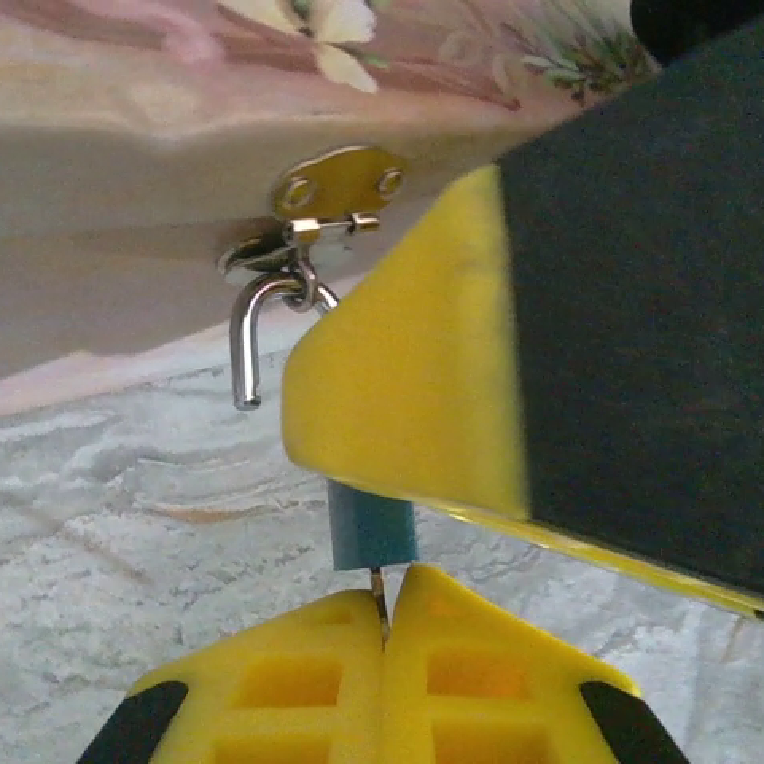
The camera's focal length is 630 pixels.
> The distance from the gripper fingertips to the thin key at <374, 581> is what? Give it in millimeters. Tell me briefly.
10 millimeters from the fingertips.
